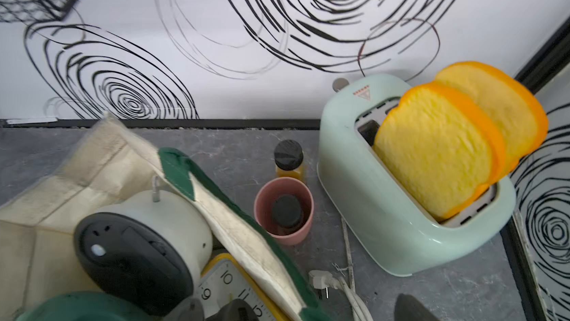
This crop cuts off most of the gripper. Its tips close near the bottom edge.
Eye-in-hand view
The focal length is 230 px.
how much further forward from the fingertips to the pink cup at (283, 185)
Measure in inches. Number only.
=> 8.4
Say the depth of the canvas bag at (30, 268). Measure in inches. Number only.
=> 7.4
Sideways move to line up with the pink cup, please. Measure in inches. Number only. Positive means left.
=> +0.9
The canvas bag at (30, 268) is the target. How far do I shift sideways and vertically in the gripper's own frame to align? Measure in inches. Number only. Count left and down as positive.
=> +8.8, +2.3
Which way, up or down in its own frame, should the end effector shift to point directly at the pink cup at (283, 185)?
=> down
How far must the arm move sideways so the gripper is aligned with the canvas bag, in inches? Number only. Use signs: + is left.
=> +8.8
